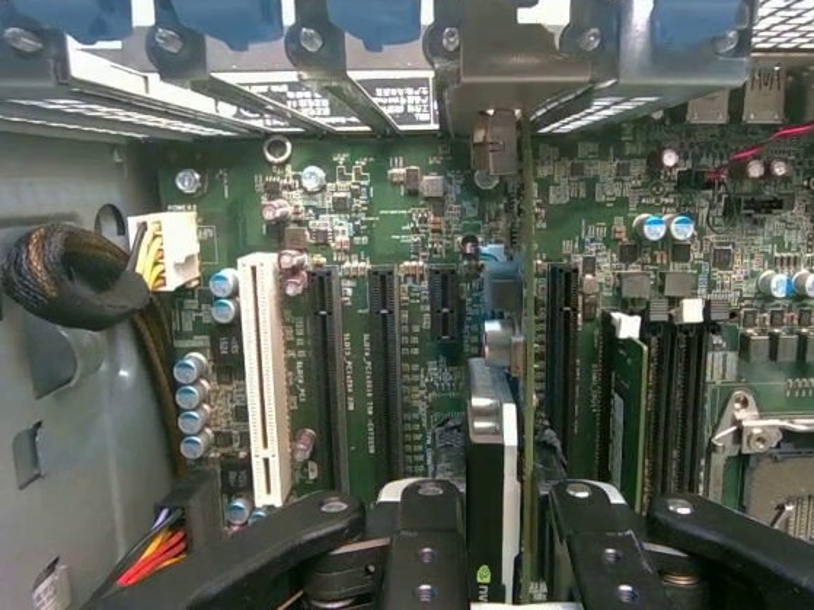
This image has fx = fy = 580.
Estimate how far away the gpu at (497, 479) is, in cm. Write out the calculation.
True size ~ 1.2 cm
Endpoints: (466, 479), (519, 479)
Size in the image = 519 - 466 = 53 px
Depth = focal length * true size / size in the image = 580 * 1.2 / 53 = 13.1 cm
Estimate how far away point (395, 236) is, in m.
0.197
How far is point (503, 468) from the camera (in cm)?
13.3
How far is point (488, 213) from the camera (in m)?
0.197
